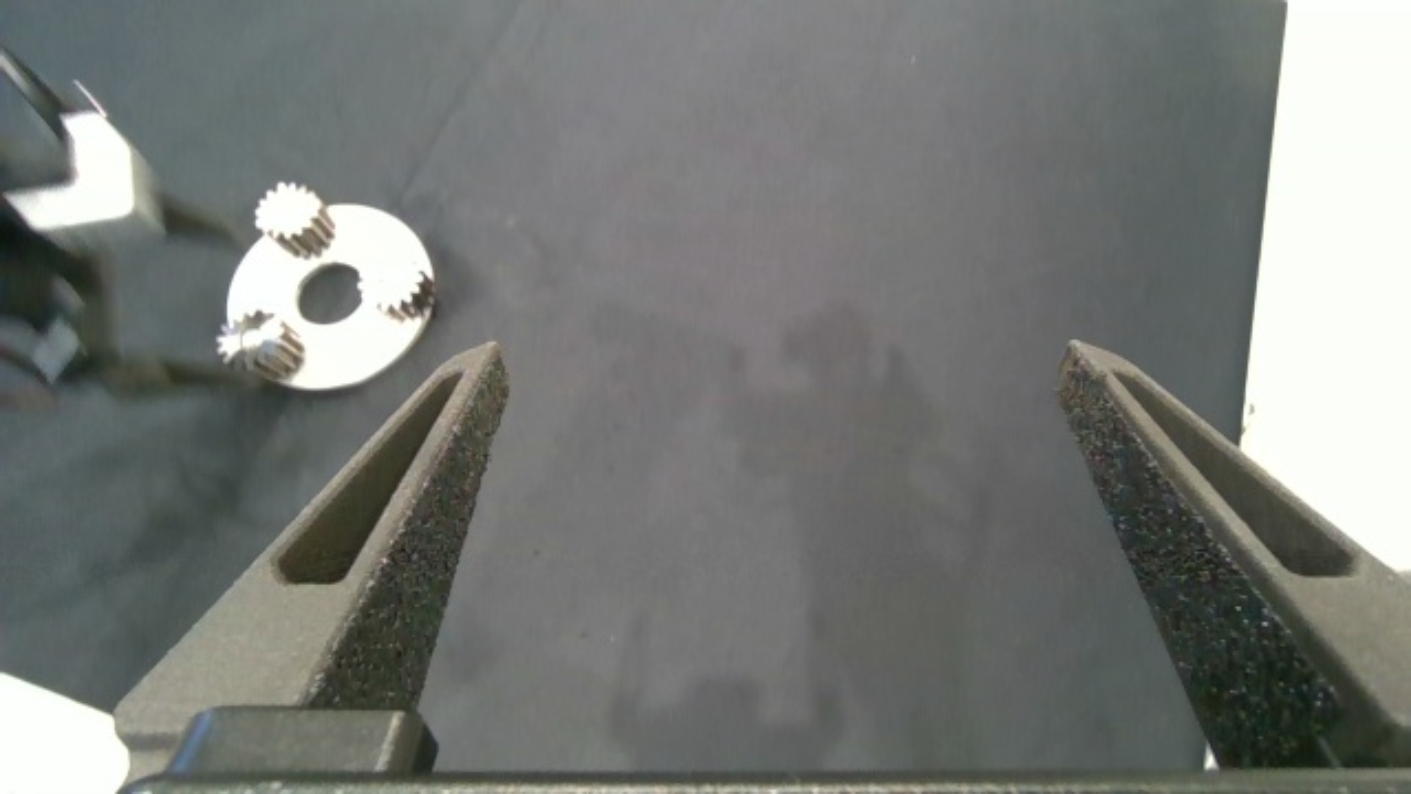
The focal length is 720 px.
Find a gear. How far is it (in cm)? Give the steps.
Location: (292, 212)
Endpoints: (280, 243), (314, 194)
Size in the image = sqrt((314 - 280)^2 + (243 - 194)^2) = 60 px
True size: about 4.0 cm
Distance from the camera = focal length * true size / size in the image = 720 * 4.0 / 60 = 48.0 cm
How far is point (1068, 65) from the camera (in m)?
0.576
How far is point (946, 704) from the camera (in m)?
0.420
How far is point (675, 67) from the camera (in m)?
0.570
